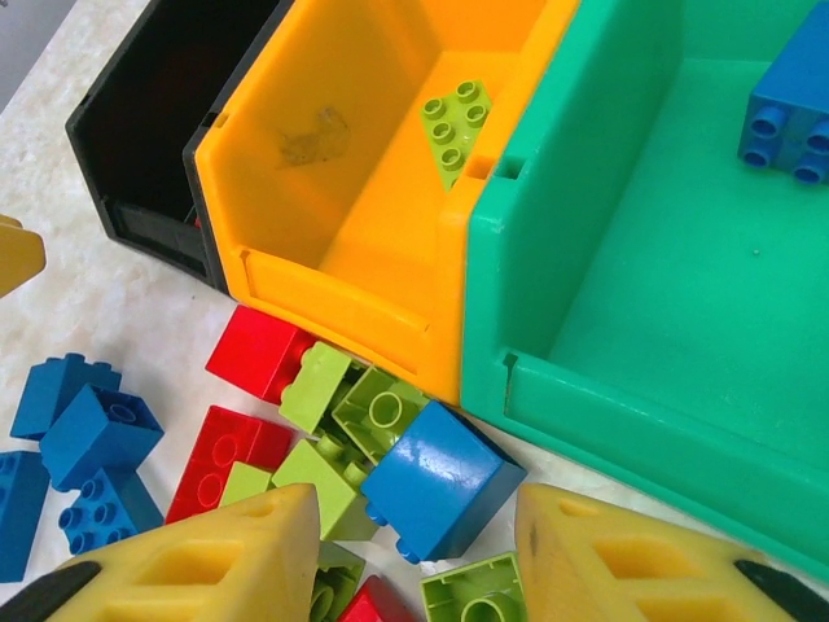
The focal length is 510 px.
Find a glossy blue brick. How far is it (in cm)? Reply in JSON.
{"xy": [434, 472], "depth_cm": 15.9}
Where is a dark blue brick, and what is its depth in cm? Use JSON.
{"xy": [790, 104], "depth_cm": 15.1}
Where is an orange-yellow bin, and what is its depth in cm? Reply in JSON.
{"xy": [338, 290], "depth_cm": 18.5}
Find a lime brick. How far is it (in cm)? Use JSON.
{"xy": [454, 125], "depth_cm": 22.2}
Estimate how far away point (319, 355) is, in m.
0.195
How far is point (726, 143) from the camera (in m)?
0.187
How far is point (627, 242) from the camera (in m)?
0.188
